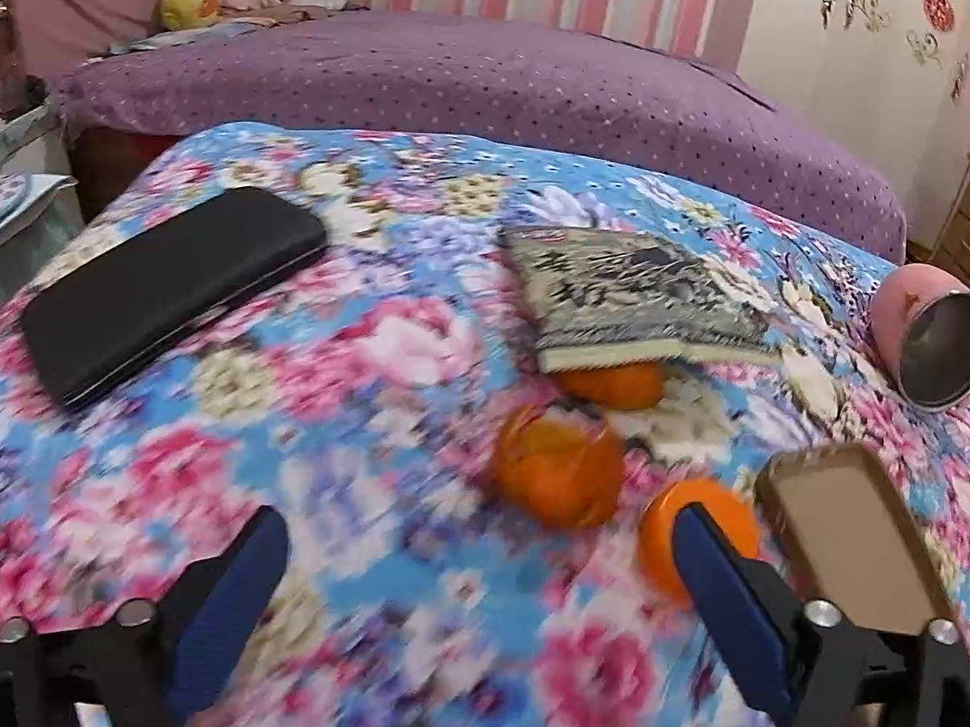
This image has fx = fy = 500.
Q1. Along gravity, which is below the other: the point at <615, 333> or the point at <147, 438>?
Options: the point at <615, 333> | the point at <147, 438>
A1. the point at <147, 438>

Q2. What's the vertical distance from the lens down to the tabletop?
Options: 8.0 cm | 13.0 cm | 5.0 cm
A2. 13.0 cm

